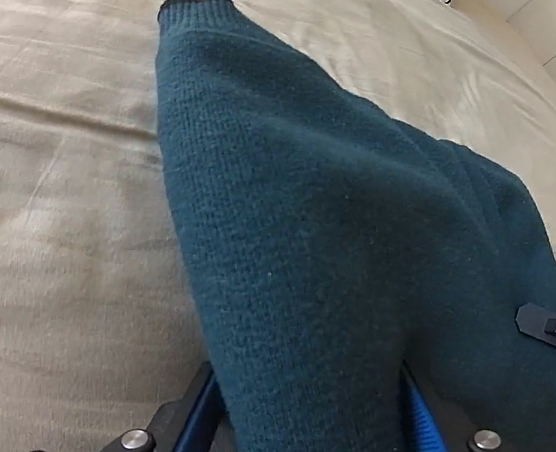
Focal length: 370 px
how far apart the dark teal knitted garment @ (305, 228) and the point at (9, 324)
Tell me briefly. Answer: Close to 91 mm.
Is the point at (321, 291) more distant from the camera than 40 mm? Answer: Yep.
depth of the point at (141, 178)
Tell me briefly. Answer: Around 129 mm.
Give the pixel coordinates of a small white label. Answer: There isn't a small white label in this view.
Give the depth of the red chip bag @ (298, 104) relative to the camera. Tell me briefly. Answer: There isn't a red chip bag in this view.
